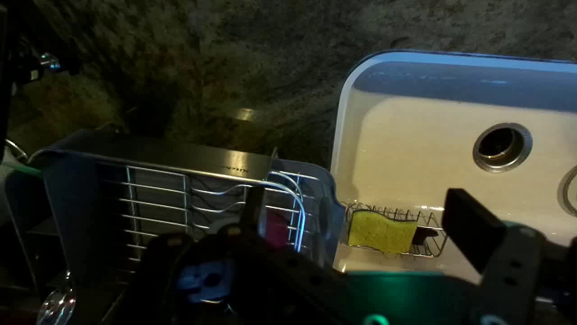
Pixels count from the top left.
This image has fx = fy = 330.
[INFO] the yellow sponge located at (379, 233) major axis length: 0.115 metres
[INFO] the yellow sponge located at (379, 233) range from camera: 0.610 metres
